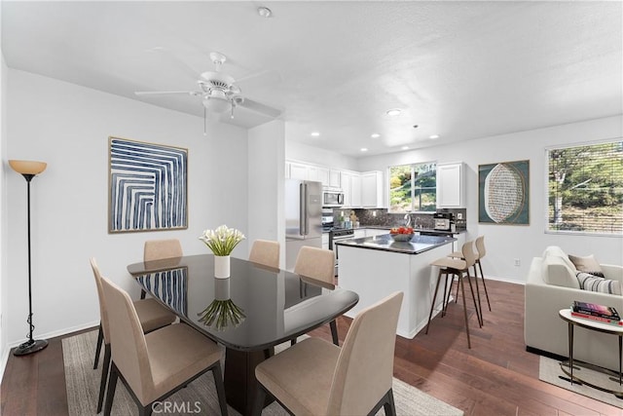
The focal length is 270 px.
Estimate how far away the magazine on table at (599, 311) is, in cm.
205.1
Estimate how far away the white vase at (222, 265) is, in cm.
206.1
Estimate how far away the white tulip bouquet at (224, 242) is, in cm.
203.9
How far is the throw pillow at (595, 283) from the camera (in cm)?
229.7
